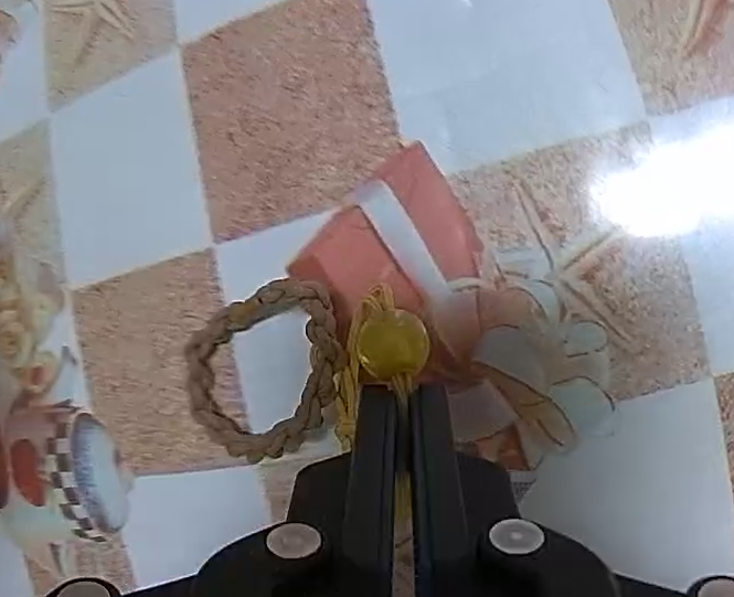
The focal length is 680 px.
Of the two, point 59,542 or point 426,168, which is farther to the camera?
point 59,542

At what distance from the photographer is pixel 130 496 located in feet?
0.711

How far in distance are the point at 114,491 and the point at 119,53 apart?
0.152 metres

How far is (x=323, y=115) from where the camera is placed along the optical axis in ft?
0.616

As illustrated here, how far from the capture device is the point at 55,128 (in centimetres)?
22.6

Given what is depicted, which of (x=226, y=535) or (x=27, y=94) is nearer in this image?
(x=226, y=535)

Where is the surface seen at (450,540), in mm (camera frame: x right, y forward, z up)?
(10, 83, -31)

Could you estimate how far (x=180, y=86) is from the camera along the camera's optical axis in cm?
20.6

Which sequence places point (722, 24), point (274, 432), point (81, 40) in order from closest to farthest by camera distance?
1. point (722, 24)
2. point (274, 432)
3. point (81, 40)

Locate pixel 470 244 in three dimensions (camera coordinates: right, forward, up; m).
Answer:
(0.027, 0.174, 0.014)

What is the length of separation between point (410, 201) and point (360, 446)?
0.299 feet

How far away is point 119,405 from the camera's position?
217 millimetres

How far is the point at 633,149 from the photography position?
0.158 meters

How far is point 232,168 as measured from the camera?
0.199 metres

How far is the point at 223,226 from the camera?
0.200 meters

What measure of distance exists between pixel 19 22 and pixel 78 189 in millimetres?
85

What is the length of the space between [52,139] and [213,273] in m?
0.090

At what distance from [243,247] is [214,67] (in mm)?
58

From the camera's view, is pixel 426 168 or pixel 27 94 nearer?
pixel 426 168

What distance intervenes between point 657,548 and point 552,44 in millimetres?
136

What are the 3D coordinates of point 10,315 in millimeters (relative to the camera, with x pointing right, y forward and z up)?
(-137, 236, -9)

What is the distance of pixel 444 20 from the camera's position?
17.5 centimetres

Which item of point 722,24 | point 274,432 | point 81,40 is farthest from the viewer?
point 81,40
